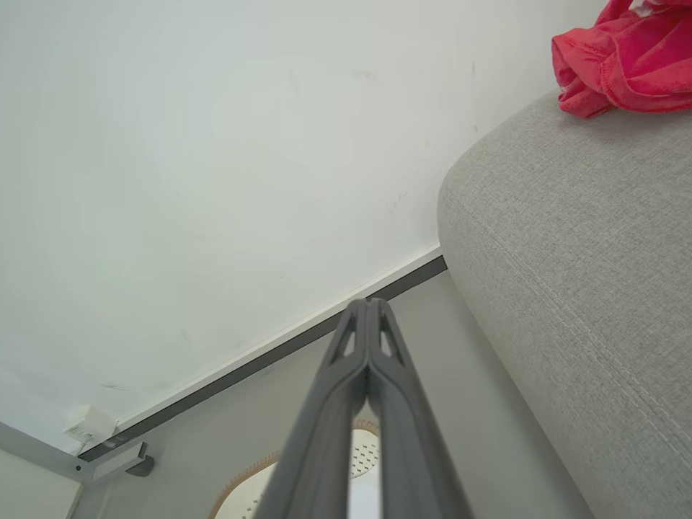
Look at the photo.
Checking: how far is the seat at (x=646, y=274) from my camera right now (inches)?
7.2 inches.
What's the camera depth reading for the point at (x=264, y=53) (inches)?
22.5 inches.
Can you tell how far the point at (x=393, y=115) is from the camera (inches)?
24.8 inches.
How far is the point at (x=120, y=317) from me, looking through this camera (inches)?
31.5 inches.
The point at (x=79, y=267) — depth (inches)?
28.7 inches.
